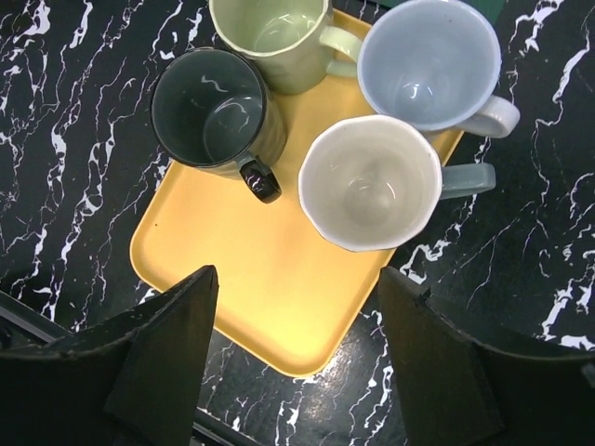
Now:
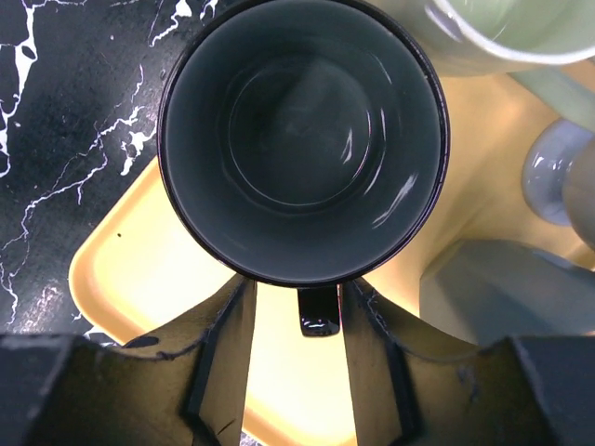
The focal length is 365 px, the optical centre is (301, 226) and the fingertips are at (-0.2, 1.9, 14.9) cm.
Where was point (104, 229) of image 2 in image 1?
[146, 219]
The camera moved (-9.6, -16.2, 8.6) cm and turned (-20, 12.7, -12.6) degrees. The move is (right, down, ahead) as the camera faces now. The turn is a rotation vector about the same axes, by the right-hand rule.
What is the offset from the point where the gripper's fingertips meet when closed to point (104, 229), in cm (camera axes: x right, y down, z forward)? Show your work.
In image 1: (146, 219)
Lens distortion: small
Without the rotation = (146, 219) rotated by (20, -12.7, 12.6) degrees = (40, 21)
Parallax in y = 21 − 229 = -208 px
Pixels from centre = 21 − 226 = -205 px
Depth = (focal length × move down − pixels from centre × move ahead) ÷ parallax = (365 × (-16.2) − (-205) × 8.6) ÷ (-208) = (-5913 − (-1763)) ÷ (-208) = -4150 ÷ (-208) = 20.0 cm
Right of the camera = (x − centre x) × depth ÷ focal length = (104 − 301) × 20.0 ÷ 365 = -10.8 cm
Down from the camera = (y − centre y) × depth ÷ focal length = (229 − 226) × 20.0 ÷ 365 = 0.2 cm
From the fingertips = (right, down, depth) − fingertips = (-10.8, 0.2, 20.0) − (-0.2, 1.9, 14.9) = (-10.6, -1.7, 5.1) cm
Between the fingers? no
